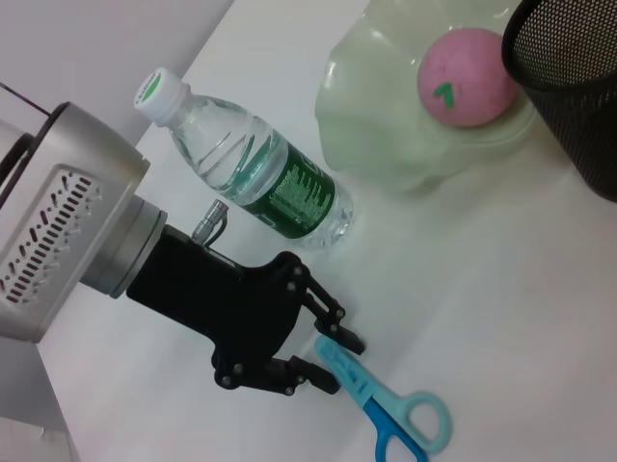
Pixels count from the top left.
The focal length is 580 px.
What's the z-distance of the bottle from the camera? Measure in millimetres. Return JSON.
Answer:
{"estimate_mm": 394}
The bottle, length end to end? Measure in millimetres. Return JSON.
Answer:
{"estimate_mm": 178}
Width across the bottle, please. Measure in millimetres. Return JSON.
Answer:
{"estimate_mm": 58}
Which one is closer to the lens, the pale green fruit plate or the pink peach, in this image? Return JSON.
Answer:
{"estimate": "pink peach"}
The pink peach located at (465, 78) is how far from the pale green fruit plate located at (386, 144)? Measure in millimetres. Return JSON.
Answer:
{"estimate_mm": 87}
